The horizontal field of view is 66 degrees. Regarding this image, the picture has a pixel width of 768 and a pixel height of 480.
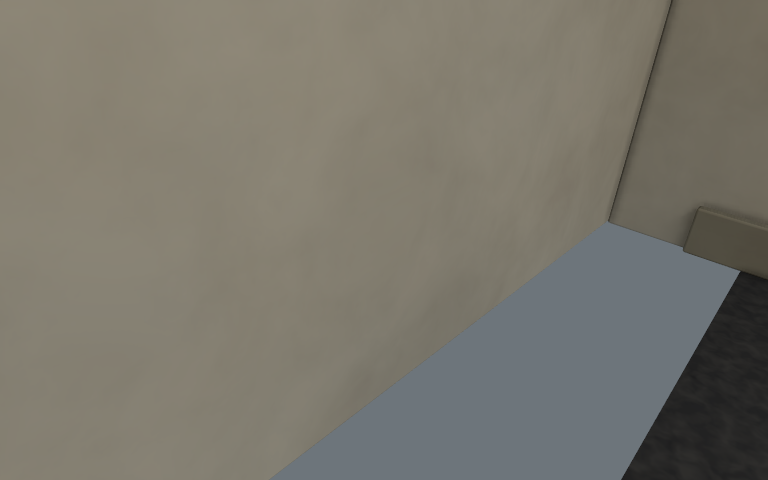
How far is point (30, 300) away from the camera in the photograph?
2.037ft

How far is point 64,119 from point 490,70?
859mm

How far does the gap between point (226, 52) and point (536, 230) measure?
1.262 metres

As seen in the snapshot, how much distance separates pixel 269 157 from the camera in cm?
81.7

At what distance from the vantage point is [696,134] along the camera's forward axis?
2.093 meters

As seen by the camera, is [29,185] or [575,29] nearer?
[29,185]

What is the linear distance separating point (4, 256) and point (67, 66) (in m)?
0.197

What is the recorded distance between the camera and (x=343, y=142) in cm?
93.0

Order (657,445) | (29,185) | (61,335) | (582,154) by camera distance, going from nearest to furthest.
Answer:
1. (29,185)
2. (61,335)
3. (657,445)
4. (582,154)

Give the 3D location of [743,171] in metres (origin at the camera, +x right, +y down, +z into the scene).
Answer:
(1.239, -0.236, 2.036)

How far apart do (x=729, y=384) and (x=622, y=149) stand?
990 mm

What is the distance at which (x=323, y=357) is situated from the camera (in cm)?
109.9

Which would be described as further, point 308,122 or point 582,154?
point 582,154

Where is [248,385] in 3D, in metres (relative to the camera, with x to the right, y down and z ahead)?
(-0.219, 0.235, 0.955)

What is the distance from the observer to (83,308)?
673mm

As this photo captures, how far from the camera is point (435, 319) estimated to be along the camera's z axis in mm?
1428

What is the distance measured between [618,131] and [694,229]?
1.531 feet

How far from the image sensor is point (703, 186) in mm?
2129

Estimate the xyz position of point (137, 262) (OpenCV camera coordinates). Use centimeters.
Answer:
(-29.6, 2.7, 70.8)

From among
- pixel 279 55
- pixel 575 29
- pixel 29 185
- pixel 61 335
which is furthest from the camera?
pixel 575 29

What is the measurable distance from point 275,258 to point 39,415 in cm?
36.4

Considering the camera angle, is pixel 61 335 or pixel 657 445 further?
pixel 657 445

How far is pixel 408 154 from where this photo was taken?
1.086 meters
